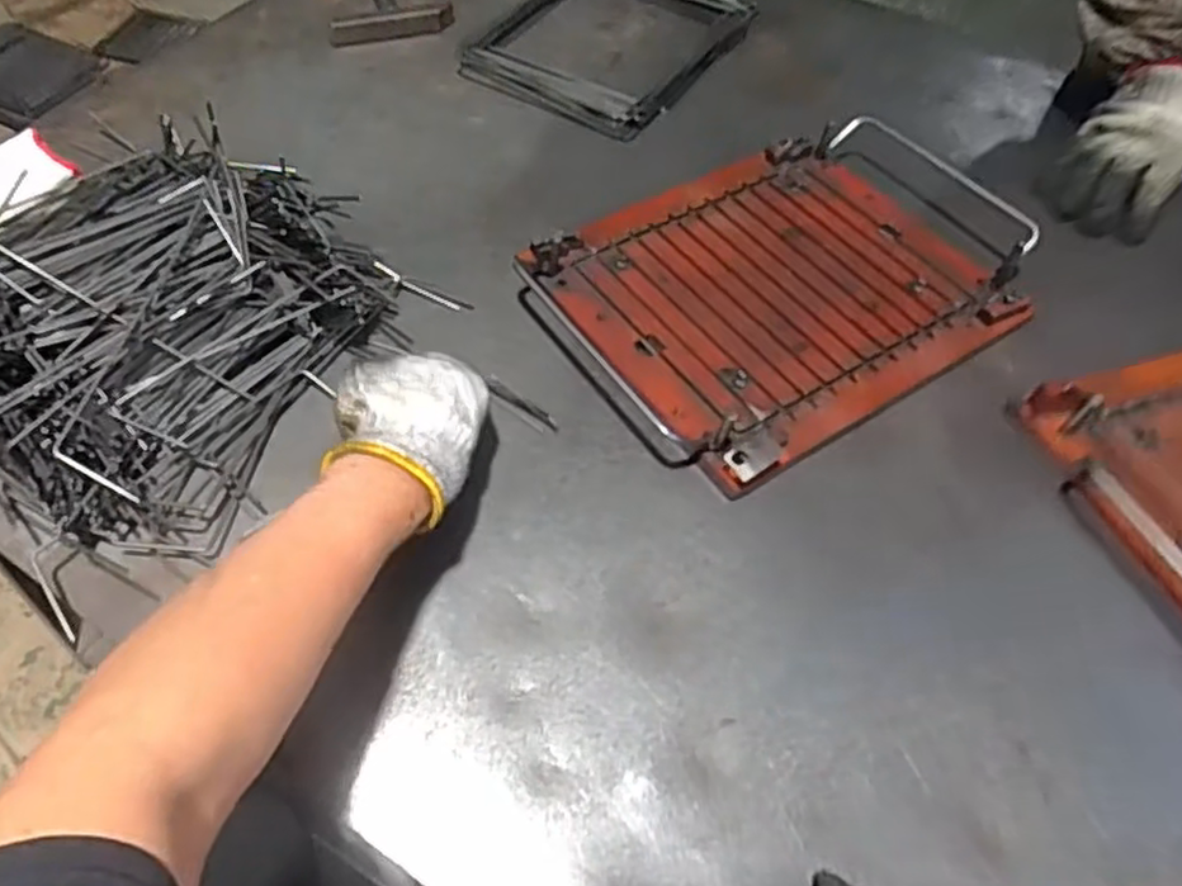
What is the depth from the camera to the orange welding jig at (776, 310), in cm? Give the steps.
Edges: (598, 392), (963, 172)
Physical size across the line of sight ≈ 31.6 cm
Apparent size = √((963 - 598)² + (392 - 172)²) = 426 px
Focal length ≈ 860 px
Distance from the camera = focal length · physical size / apparent size = 860 · 31.6 / 426 = 63.8 cm
